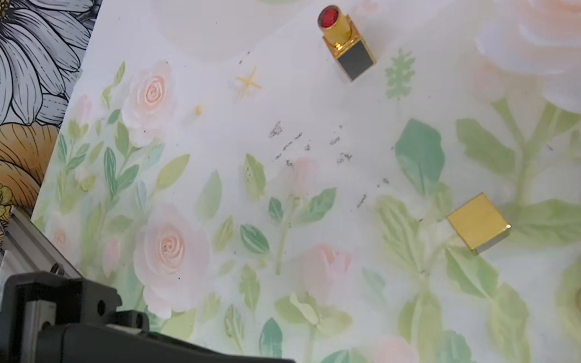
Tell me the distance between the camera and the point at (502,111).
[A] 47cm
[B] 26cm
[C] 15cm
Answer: B
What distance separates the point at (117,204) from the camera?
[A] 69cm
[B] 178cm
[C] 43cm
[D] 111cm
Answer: C
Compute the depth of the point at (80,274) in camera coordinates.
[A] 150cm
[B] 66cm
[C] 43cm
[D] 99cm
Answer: C
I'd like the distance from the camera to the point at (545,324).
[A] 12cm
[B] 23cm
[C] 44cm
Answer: B
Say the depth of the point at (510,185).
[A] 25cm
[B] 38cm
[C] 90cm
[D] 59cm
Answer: A
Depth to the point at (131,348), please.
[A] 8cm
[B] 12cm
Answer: B
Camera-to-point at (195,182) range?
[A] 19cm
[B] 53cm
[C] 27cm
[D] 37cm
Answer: D
